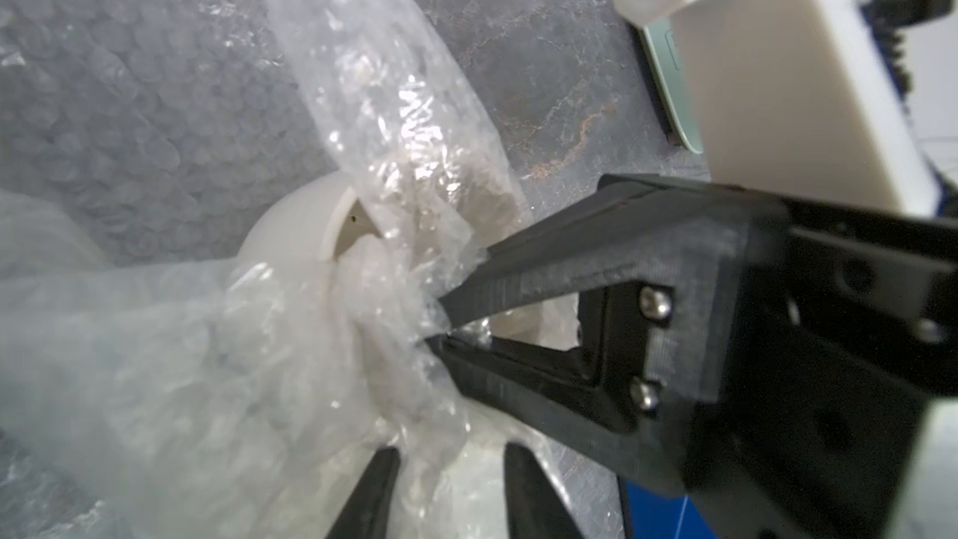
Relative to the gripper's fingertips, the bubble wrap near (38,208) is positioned 131 mm left, 44 mm up and 49 mm forward.
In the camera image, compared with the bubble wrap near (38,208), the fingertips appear lower.
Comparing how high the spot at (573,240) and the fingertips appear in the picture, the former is higher.
